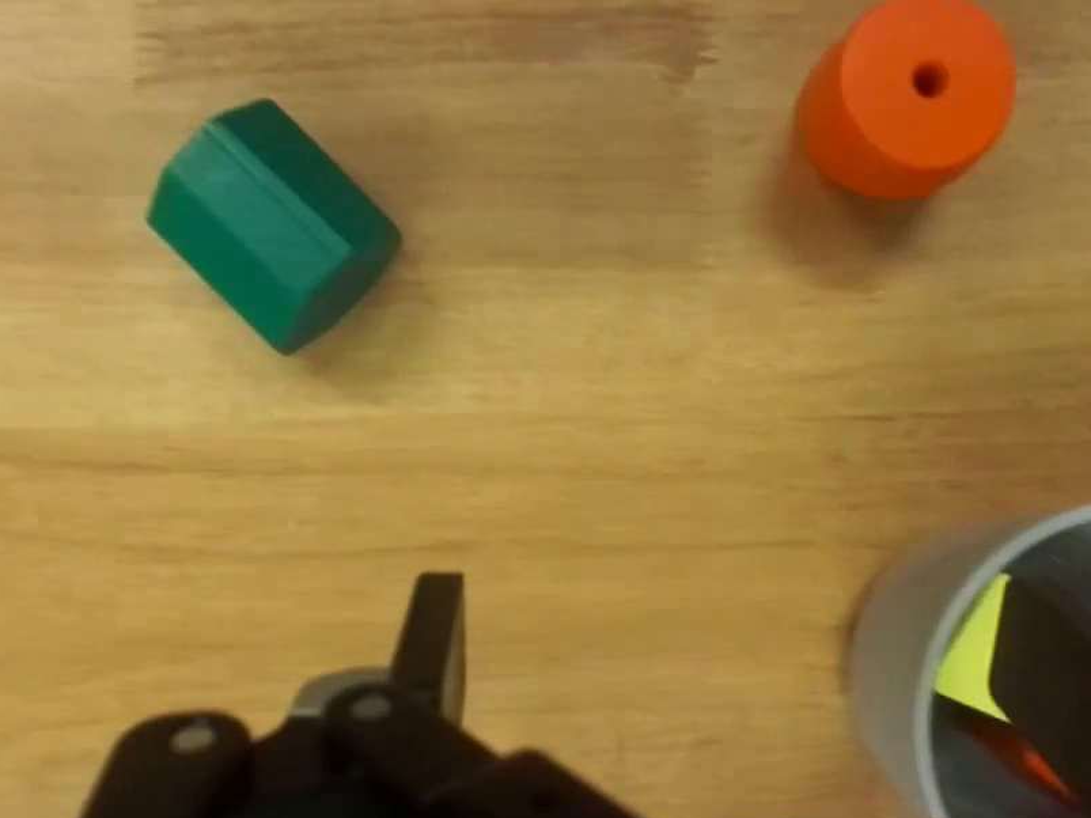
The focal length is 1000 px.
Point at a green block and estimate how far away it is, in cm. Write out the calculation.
Position in the image: (268, 224)
Edge pixels: (209, 285), (332, 162)
Span in the image = sqrt((332 - 209)^2 + (285 - 162)^2) = 174 px
True span: about 3.6 cm
Distance = focal length * true span / span in the image = 1000 * 3.6 / 174 = 20.7 cm
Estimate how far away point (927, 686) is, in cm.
18.7
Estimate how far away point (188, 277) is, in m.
0.235
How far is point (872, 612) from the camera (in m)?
0.232
